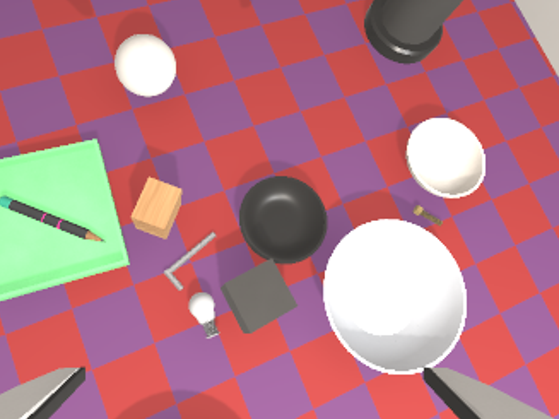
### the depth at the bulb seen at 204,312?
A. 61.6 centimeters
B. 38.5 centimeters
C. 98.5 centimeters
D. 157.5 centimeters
B

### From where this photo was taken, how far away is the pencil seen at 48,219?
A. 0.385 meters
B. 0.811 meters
A

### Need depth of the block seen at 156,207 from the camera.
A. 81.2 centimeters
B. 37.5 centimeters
B

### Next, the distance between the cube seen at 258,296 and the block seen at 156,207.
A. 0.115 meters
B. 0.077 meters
A

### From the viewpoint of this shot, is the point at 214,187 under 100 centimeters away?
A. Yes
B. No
A

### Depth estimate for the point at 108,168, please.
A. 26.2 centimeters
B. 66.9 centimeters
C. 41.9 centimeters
C

